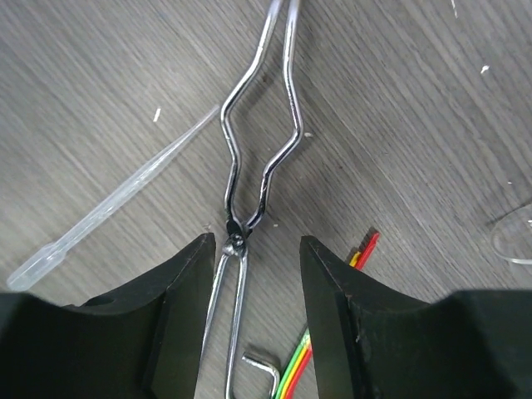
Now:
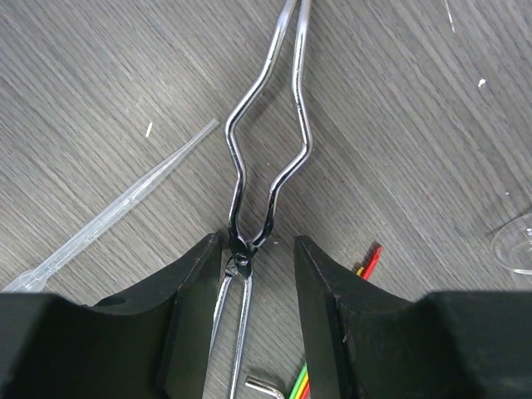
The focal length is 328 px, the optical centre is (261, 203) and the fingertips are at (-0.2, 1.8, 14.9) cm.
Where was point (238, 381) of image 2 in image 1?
[236, 355]
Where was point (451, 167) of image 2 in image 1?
[451, 155]
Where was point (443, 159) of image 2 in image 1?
[443, 146]
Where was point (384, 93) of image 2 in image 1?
[383, 80]
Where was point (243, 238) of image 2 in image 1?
[238, 220]
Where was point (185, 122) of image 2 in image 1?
[191, 108]
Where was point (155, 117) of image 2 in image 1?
[163, 103]
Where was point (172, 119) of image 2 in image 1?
[178, 105]
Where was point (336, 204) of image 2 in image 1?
[334, 189]
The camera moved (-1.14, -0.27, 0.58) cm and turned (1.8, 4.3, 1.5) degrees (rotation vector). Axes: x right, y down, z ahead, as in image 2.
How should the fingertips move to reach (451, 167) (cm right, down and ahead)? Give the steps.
Match in image 1: (451, 155)
Lens distortion: small
With the camera's turn undone = (451, 155) rotated by (-1.8, -4.3, -1.5) degrees = (418, 163)
Disparity in x = 418 - 451 = -33 px
Pixels from centre = 418 - 261 = 157 px
Depth = (focal length × move right - pixels from centre × move ahead) / disparity = (328 × (-1.14) - 157 × 0.58) / (-33) = (-373.92 - 91.06) / (-33) = -464.98 / (-33) = 14.1 cm
Right of the camera = (x - centre x) × depth / focal length = (451 - 261) × 14.1 / 328 = 8.2 cm
Down from the camera = (y - centre y) × depth / focal length = (167 - 203) × 14.1 / 328 = -1.5 cm
Offset = (right, down, depth) - fingertips = (8.2, -1.5, 14.1) - (-0.2, 1.8, 14.9) = (8.4, -3.3, -0.8) cm
Is that point where the fingertips would close? no
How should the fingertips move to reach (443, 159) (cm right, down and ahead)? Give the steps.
Match in image 1: (443, 146)
Lens distortion: small
With the camera's turn undone = (443, 146) rotated by (-1.8, -4.3, -1.5) degrees = (410, 154)
Disparity in x = 410 - 443 = -33 px
Pixels from centre = 410 - 261 = 149 px
Depth = (focal length × move right - pixels from centre × move ahead) / disparity = (328 × (-1.14) - 149 × 0.58) / (-33) = (-373.92 - 86.42) / (-33) = -460.34 / (-33) = 13.9 cm
Right of the camera = (x - centre x) × depth / focal length = (443 - 261) × 13.9 / 328 = 7.7 cm
Down from the camera = (y - centre y) × depth / focal length = (159 - 203) × 13.9 / 328 = -1.9 cm
Offset = (right, down, depth) - fingertips = (7.7, -1.9, 13.9) - (-0.2, 1.8, 14.9) = (7.9, -3.7, -1.0) cm
Is that point where the fingertips would close? no
